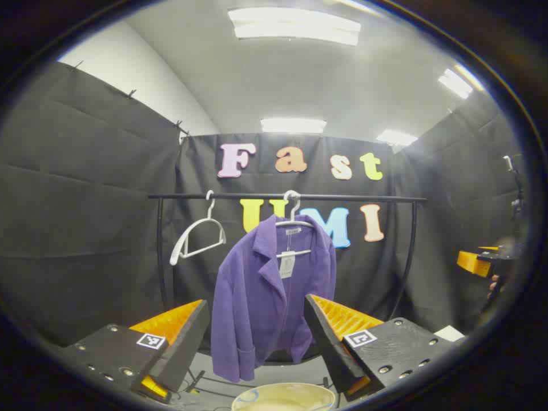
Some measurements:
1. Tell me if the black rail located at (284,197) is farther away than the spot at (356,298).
No.
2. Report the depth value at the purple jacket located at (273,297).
0.426m.
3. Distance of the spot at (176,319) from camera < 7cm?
No.
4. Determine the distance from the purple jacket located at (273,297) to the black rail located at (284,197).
0.318m.
